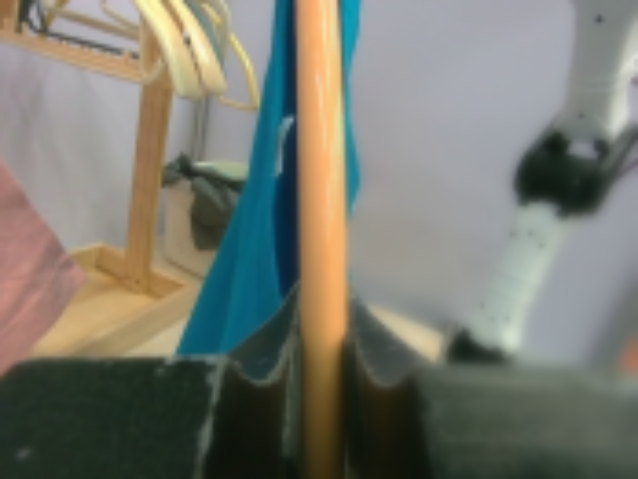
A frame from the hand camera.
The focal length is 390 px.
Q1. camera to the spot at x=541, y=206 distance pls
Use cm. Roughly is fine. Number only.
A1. 46

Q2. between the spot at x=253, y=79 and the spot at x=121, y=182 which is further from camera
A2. spot at x=121, y=182

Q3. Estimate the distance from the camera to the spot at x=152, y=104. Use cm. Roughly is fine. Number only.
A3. 58

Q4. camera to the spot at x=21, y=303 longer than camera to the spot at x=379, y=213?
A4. Nope

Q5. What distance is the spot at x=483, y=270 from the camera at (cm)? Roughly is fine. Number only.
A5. 83

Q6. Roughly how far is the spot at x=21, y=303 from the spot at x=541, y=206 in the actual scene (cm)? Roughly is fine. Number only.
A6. 51

